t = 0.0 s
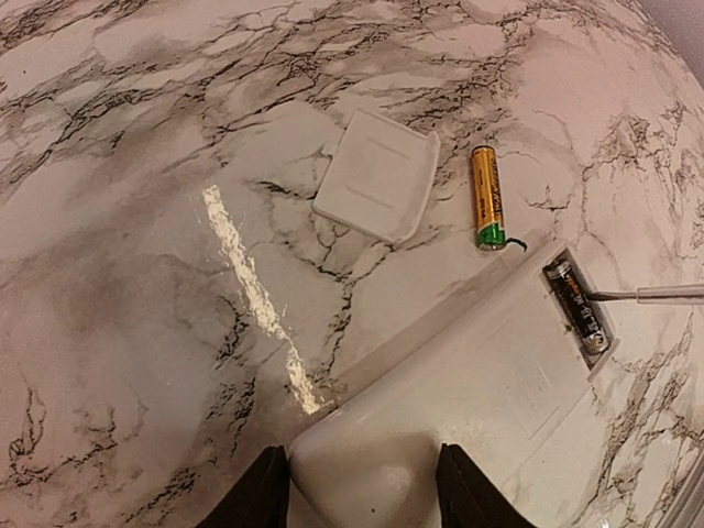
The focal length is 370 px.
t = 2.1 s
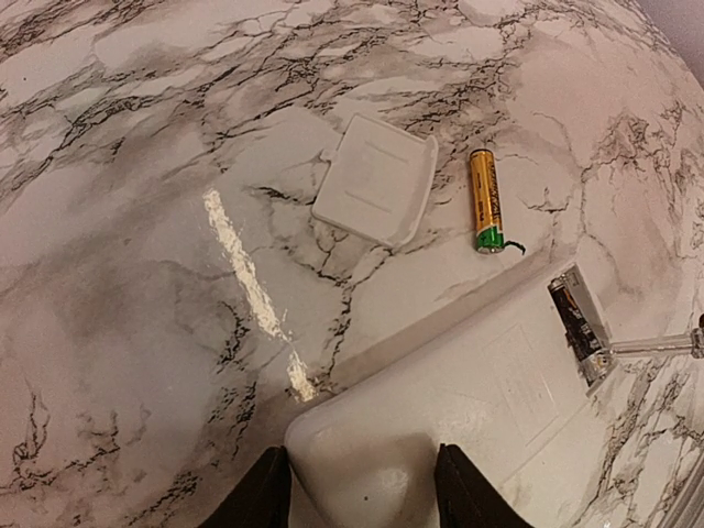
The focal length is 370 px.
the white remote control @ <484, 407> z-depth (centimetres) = 10.2
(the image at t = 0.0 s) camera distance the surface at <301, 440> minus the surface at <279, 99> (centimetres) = -3.7
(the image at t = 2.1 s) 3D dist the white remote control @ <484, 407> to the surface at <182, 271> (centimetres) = 10.2
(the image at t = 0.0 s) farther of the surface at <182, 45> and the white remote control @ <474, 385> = surface at <182, 45>
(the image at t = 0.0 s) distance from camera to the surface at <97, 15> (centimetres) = 11.9
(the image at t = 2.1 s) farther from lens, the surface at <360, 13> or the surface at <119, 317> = surface at <360, 13>
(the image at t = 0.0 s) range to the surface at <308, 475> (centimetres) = 8.7
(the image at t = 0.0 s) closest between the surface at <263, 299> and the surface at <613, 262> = surface at <263, 299>
